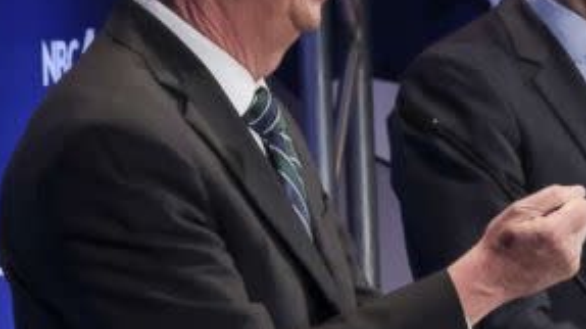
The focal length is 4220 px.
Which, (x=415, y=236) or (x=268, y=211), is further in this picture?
(x=415, y=236)

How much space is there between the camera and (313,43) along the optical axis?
12.2 meters

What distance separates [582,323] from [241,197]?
1.87 m

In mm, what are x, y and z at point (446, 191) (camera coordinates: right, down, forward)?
(270, 47, 7419)

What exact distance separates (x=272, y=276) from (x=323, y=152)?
6450 millimetres

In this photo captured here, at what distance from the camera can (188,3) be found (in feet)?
20.5

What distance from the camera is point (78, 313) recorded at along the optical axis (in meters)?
5.55

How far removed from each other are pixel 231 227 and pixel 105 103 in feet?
0.79

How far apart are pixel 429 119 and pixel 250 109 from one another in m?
1.38

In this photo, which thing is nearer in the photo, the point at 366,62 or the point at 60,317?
the point at 60,317

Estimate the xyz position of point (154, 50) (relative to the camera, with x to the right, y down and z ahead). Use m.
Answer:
(-0.20, -0.16, 6.04)

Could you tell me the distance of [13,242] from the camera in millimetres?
5725

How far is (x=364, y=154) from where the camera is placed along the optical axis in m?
12.5

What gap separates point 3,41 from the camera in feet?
37.2

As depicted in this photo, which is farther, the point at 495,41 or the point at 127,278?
the point at 495,41

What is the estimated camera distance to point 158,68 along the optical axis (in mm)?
5955

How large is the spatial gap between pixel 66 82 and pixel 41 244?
354 millimetres

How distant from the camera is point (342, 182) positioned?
12.6 metres

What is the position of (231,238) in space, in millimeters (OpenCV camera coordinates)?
(-83, 100, 5717)

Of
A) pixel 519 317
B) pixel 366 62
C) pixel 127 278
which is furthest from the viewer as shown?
pixel 366 62

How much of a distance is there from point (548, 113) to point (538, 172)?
140mm

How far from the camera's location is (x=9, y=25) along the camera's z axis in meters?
11.4

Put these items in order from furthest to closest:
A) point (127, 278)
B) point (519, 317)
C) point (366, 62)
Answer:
point (366, 62)
point (519, 317)
point (127, 278)
